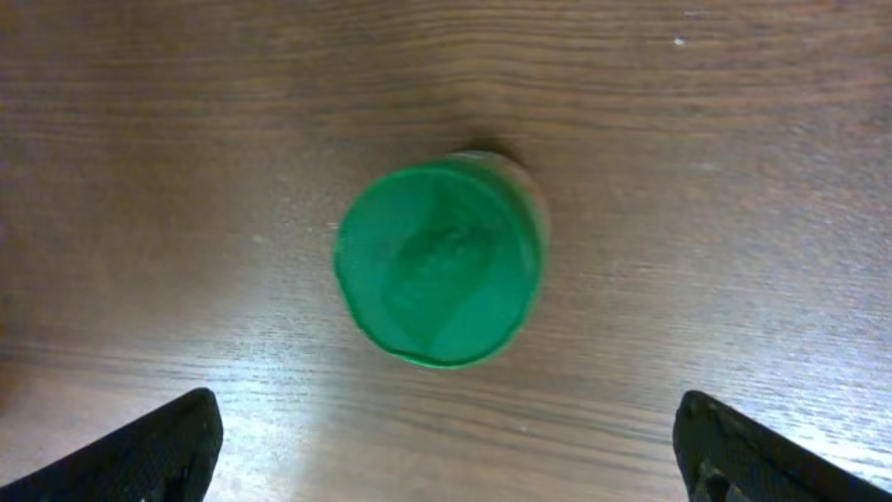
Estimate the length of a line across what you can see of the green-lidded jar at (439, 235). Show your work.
True size ≈ 6.3 cm
Edge pixels: (418, 166), (478, 362)
Size in pixels = √((478 - 418)² + (362 - 166)²) = 205 px
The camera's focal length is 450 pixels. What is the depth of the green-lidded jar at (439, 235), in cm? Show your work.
Distance = focal length · true size / size in pixels = 450 · 6.3 / 205 = 13.8 cm
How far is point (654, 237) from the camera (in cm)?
20.0
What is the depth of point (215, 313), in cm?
27.9
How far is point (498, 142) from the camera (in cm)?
20.8
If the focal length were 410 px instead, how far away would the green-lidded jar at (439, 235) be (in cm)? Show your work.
Distance = focal length · true size / size in pixels = 410 · 6.3 / 205 = 12.6 cm
